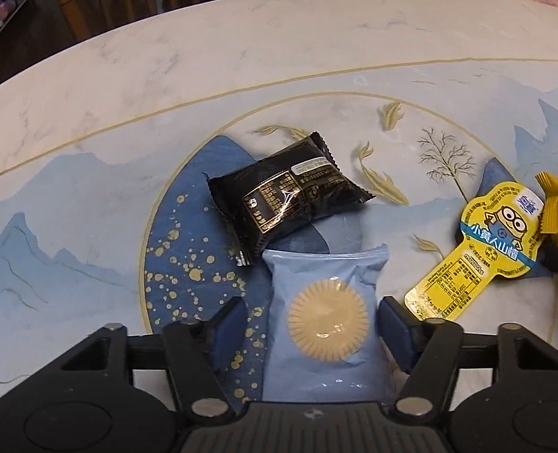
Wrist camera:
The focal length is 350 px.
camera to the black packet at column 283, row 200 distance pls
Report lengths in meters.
I'd say 0.172 meters.
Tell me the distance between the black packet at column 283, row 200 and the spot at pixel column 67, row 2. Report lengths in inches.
Roughly 29.6 inches in a straight line.
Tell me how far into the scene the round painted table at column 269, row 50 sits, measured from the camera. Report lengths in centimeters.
That's 27.9 centimeters.
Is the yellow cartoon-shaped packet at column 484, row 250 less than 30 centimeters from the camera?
Yes.
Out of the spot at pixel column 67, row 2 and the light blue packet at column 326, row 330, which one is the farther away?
Farther: the spot at pixel column 67, row 2
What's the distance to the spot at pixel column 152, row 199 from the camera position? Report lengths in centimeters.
Roughly 20.7 centimeters.
